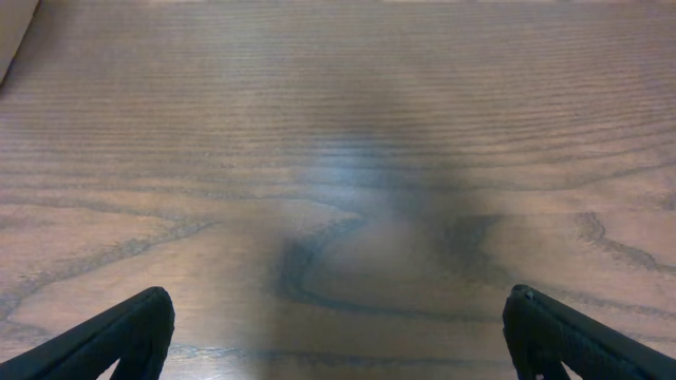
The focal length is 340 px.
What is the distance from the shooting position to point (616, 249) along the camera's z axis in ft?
0.612

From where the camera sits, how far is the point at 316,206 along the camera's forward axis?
19.3 centimetres

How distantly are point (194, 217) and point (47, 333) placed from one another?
0.084 m

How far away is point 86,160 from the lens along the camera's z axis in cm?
20.0

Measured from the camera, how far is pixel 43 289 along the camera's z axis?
16.9cm

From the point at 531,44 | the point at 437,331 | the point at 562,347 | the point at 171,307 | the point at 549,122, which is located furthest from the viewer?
the point at 531,44

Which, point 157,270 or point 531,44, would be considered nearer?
point 157,270

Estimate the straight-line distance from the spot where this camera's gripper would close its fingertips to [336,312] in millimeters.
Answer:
79

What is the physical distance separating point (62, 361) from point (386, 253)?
0.143 metres

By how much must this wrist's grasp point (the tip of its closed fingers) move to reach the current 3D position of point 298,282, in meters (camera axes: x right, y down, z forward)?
(-0.018, 0.013, 0.080)

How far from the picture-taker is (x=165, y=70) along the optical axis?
231 millimetres

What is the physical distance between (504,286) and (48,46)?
0.330 metres

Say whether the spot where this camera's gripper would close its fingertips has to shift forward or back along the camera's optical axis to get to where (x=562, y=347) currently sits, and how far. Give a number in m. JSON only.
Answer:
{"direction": "back", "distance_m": 0.025}

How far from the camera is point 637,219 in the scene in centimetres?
19.5

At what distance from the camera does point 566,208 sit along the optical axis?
0.644ft

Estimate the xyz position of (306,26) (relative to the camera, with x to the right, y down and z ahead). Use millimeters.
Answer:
(-21, -120, 252)

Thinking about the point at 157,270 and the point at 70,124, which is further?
the point at 70,124

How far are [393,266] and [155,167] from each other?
0.147 m

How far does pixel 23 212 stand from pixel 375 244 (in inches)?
7.60

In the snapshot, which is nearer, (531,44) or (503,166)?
(503,166)

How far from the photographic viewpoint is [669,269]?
7.19 inches

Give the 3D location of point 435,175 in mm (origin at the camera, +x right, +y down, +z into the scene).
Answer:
(60, -8, 203)

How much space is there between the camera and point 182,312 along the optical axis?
16.7 cm

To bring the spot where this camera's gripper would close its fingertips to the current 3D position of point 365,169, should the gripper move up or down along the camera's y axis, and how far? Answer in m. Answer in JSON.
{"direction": "up", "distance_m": 0.046}

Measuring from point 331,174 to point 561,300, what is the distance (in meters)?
0.138

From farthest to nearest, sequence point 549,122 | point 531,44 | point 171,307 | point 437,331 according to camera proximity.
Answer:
point 531,44, point 549,122, point 437,331, point 171,307

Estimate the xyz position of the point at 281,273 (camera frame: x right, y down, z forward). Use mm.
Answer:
(-27, 44, 176)
